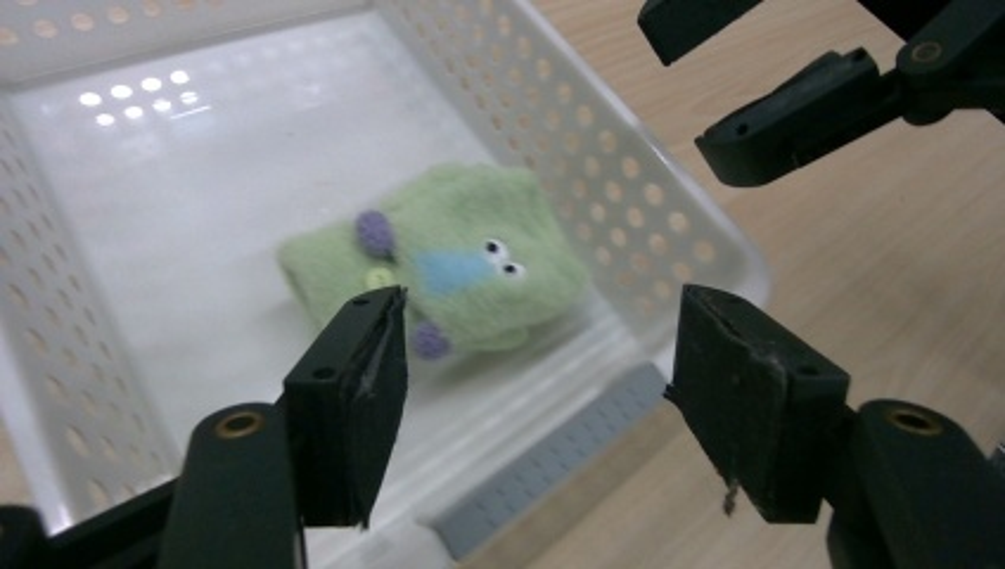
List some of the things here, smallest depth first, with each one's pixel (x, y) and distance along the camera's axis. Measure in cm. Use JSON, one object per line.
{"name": "green plush cloth", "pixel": [479, 254], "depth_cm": 20.5}
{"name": "white plastic basket", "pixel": [157, 157], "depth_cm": 24.2}

